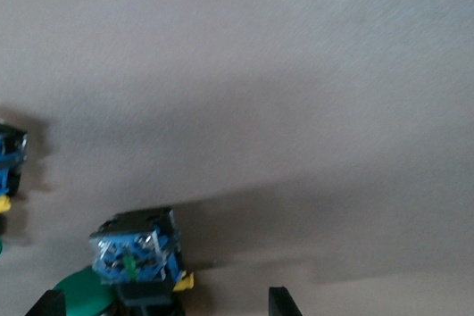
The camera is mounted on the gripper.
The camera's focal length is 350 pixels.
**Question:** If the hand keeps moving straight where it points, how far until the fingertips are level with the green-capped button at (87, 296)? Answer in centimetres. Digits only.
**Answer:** 0.9

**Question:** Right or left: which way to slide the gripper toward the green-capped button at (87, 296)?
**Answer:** left

